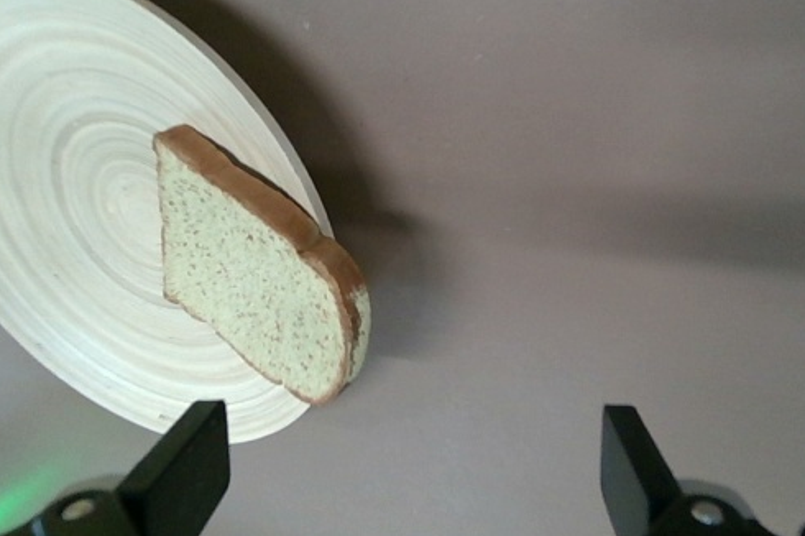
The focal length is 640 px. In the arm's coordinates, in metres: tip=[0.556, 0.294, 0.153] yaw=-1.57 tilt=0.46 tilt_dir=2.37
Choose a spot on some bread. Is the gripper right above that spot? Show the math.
Bread: at (253, 273)
Where the gripper would land: (543, 181)
Gap right in the picture ≈ -0.127 m
Gap up in the picture ≈ -0.042 m
Picture right, in the arm's axes = (cos(yaw), sin(yaw)) = (cos(-1.57), sin(-1.57)) = (0.001, -1.000)
Picture up, in the arm's axes = (-sin(yaw), cos(yaw)) = (1.000, 0.001)
Move = gap right × picture right + gap up × picture up = -0.127 × (0.001, -1.000) + (-0.042) × (1.000, 0.001) = (-0.042, 0.127) m
Target = tip + move = (0.556, 0.294) + (-0.042, 0.127) = (0.514, 0.421) m
Distance to move = √((-0.042)² + 0.127²) = 0.134 m
Lined up (within 0.02 m)? 0.134 ≥ 0.02, so no
